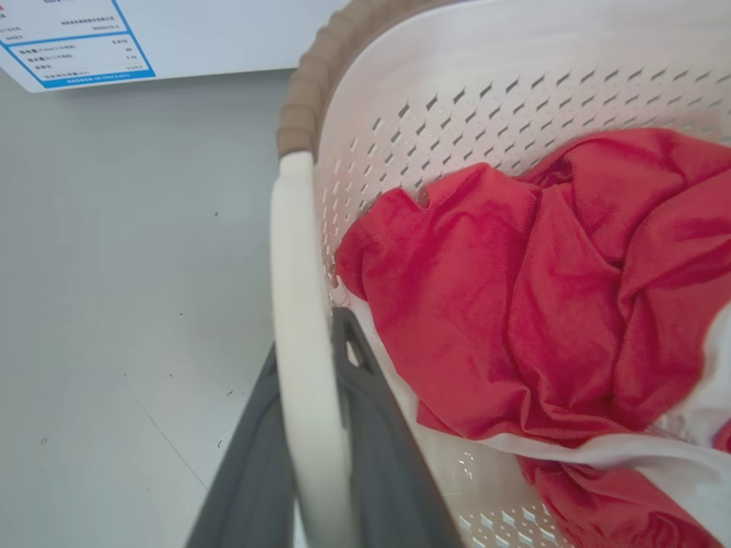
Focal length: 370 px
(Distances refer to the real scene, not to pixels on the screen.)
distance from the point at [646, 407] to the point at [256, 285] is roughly 7.8in
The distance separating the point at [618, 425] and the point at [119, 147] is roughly 12.1in.
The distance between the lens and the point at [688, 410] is 6.2in.
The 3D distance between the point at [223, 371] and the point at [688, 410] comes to 8.6in.
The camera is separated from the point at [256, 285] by 8.6in.
